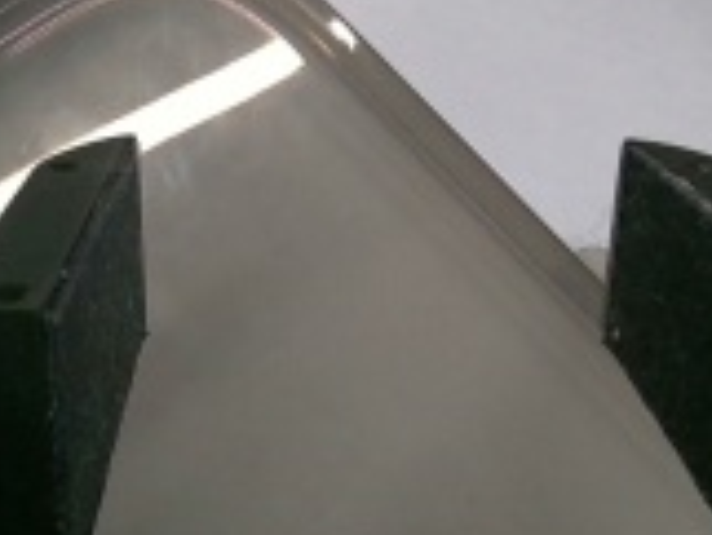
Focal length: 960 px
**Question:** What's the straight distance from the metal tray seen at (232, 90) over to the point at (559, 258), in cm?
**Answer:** Somewhere around 6.3 cm.

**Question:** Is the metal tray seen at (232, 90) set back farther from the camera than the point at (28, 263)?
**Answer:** yes

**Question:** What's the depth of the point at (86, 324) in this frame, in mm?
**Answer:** I'd estimate 80 mm.

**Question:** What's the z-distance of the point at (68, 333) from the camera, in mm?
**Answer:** It's about 73 mm away.

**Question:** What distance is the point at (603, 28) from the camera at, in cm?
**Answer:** The point at (603, 28) sits about 19.3 cm away.

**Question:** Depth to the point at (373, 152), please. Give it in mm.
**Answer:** It's 164 mm away.

